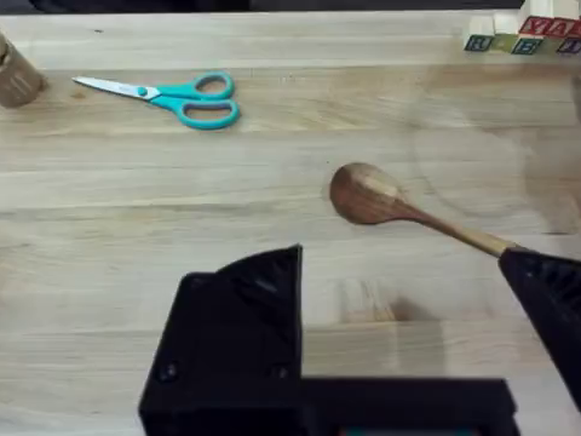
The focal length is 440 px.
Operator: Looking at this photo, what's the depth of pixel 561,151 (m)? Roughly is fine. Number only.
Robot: 0.52
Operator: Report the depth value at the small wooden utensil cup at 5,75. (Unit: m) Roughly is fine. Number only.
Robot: 0.50
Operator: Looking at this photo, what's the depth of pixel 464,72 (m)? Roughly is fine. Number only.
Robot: 0.56
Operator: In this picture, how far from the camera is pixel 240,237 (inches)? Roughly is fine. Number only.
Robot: 19
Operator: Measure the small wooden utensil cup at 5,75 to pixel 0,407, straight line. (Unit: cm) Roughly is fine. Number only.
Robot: 35
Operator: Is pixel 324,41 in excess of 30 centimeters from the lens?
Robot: Yep
